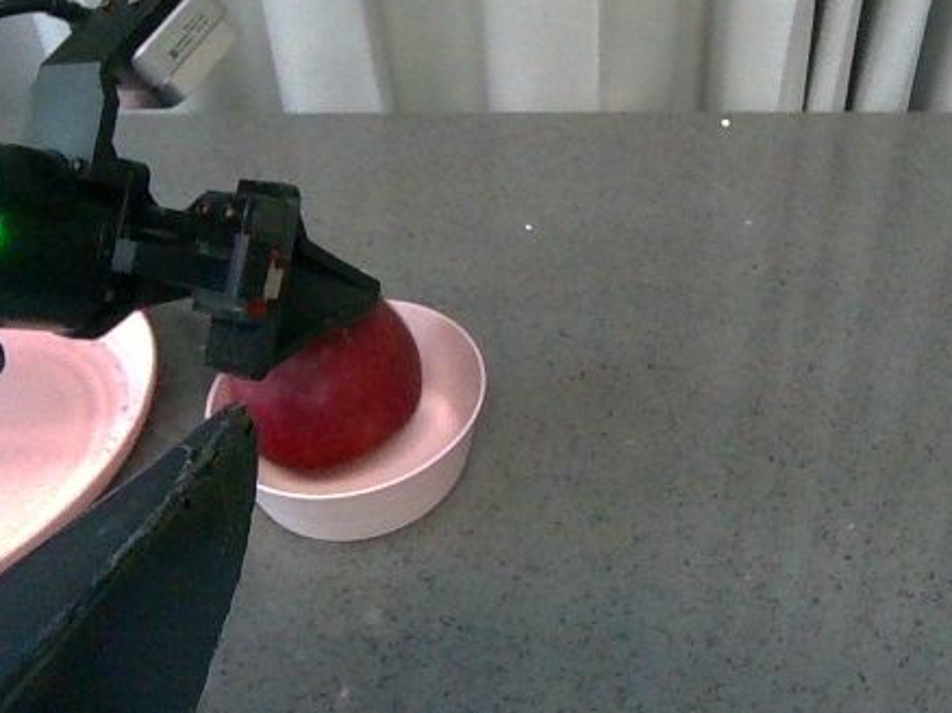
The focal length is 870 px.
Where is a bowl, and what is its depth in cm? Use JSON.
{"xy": [377, 494], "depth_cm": 34.1}
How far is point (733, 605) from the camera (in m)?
0.335
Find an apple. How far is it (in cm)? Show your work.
Pixel: (348, 392)
Opposite edges: (310, 344), (365, 453)
Span in pixels = sqrt((365 - 310)^2 + (453 - 344)^2) = 122 px
Actual span ≈ 5.2 cm
Depth = focal length * actual span / span in pixels = 870 * 5.2 / 122 = 37.1 cm
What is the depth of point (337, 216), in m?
0.579
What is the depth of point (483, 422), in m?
0.417
